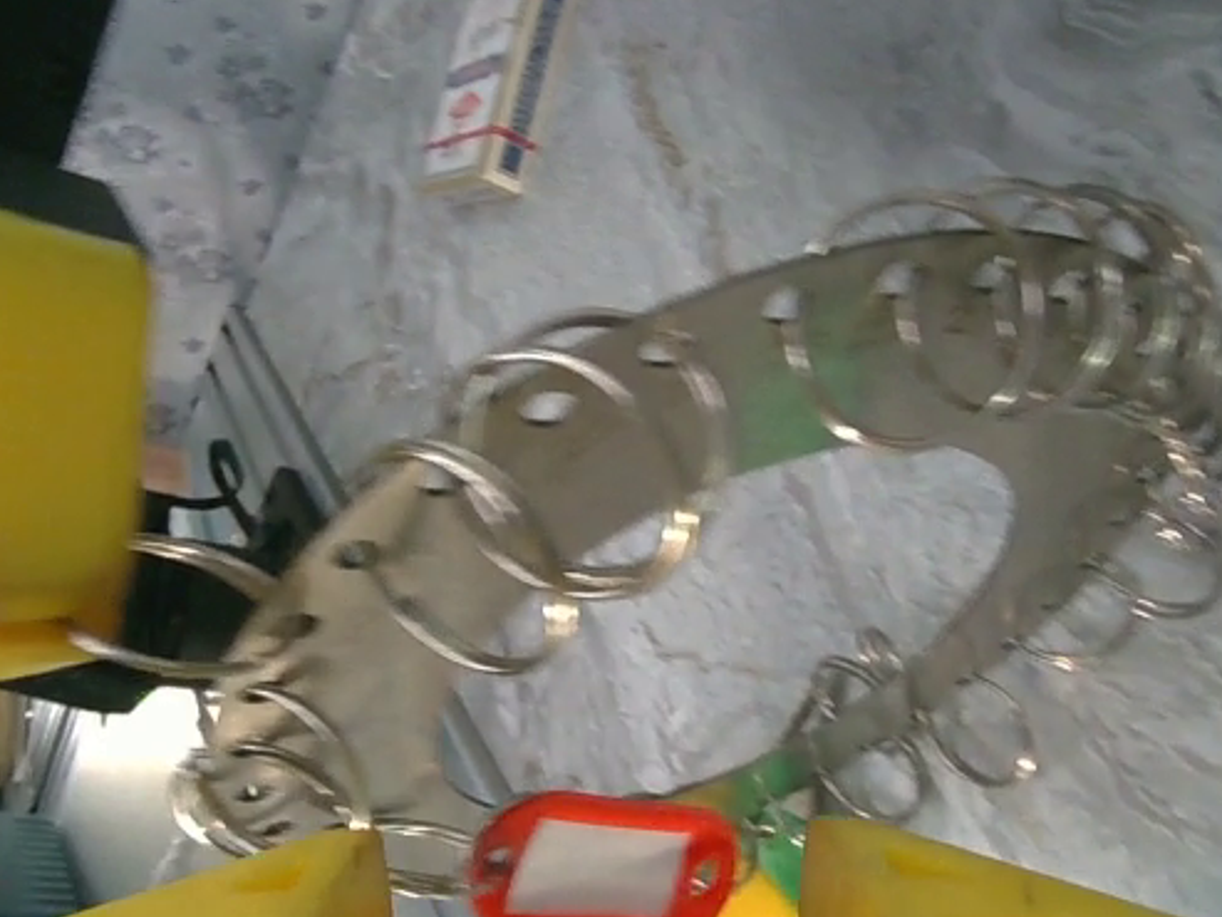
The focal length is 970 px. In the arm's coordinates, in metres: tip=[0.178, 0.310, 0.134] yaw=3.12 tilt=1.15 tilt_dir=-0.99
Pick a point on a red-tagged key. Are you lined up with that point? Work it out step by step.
Red-tagged key: pixel (603, 871)
Spot straight below the gripper: (1140, 881)
Offset right in the image ≈ -0.025 m
Offset up in the image ≈ 0.001 m
Image right, in the arm's axes = (cos(yaw), sin(yaw)) = (cos(3.12), sin(3.12)) = (-1.000, 0.022)
Image up, in the arm's axes = (-sin(yaw), cos(yaw)) = (-0.022, -1.000)
Move = offset right × image right + offset up × image up = -0.025 × (-1.000, 0.022) + 0.001 × (-0.022, -1.000) = (0.025, -0.002) m
Goal = tip + move = (0.178, 0.310) + (0.025, -0.002) = (0.203, 0.308) m
Length of the move = √(0.025² + (-0.002)²) = 0.025 m
Lined up (within 0.02 m)? 0.025 ≥ 0.02, so no
